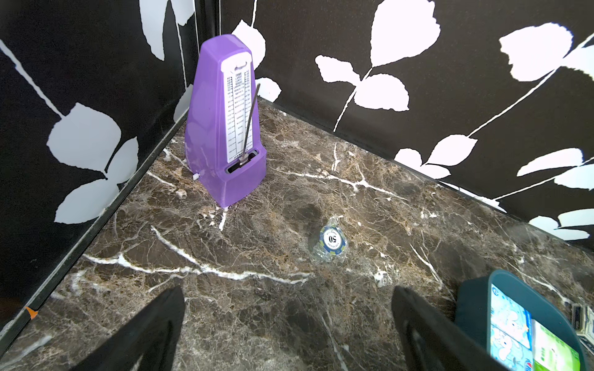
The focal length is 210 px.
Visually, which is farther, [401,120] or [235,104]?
[401,120]

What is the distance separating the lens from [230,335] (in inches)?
9.89

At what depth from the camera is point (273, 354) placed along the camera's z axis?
0.254m

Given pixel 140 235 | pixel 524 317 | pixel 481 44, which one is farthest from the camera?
pixel 524 317

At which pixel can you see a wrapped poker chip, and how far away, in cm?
(331,240), 28.9 cm

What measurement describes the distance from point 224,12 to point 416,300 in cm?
45.9

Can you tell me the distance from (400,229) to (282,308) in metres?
0.257

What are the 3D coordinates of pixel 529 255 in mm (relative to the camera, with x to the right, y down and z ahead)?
(524, 156, 457)

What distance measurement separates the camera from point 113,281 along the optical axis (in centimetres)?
24.4

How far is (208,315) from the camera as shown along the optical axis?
0.835ft

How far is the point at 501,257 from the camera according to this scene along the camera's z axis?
43.3 centimetres

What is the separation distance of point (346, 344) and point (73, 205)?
0.391 metres

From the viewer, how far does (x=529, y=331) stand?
33.3 centimetres

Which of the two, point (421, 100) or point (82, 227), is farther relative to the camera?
point (421, 100)

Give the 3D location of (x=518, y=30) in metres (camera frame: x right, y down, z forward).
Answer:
(0.306, -0.189, 0.280)

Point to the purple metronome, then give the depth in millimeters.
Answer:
(225, 122), 224 millimeters

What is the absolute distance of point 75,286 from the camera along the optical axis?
0.233 meters

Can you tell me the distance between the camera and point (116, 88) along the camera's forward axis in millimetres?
261

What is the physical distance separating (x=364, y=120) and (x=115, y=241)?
1.534 feet
